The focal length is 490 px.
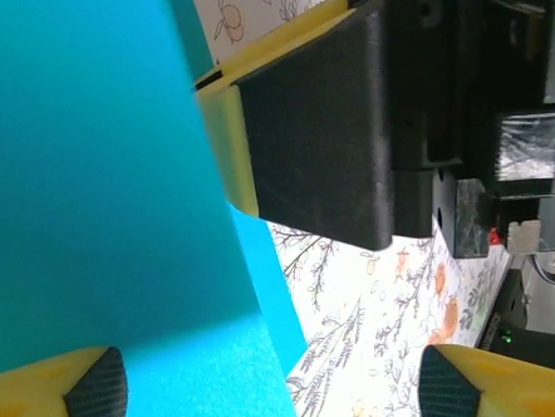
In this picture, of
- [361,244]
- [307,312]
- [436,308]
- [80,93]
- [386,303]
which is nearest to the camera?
[80,93]

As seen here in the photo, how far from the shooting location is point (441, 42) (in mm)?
109

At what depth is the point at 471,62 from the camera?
10.8 centimetres

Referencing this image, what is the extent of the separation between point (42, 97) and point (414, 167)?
3.33 inches

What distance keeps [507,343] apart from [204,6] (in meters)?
0.387

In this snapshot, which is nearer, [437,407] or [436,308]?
[437,407]

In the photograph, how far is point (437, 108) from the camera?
11.5cm

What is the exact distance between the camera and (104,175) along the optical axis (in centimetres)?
8.9

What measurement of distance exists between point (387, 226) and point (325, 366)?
131 millimetres

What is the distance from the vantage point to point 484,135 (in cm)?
10.5

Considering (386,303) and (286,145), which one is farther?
(386,303)

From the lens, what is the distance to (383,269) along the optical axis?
282 mm

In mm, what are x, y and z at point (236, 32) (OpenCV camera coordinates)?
(-16, -67, 183)

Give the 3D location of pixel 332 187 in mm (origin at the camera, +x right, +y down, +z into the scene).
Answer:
(13, -5, 120)

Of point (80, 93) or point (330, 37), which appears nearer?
point (80, 93)

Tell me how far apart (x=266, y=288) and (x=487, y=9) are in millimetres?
126

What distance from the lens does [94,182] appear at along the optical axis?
0.289 ft

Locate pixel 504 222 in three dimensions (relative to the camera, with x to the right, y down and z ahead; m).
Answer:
(0.053, 0.003, 0.117)

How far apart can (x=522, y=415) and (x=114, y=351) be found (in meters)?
0.066

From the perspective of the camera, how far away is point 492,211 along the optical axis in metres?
0.121

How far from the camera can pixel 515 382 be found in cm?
7.4

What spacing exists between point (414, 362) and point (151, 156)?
27.6 centimetres

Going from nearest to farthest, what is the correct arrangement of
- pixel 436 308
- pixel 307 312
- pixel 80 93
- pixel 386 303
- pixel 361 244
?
pixel 80 93
pixel 361 244
pixel 307 312
pixel 386 303
pixel 436 308
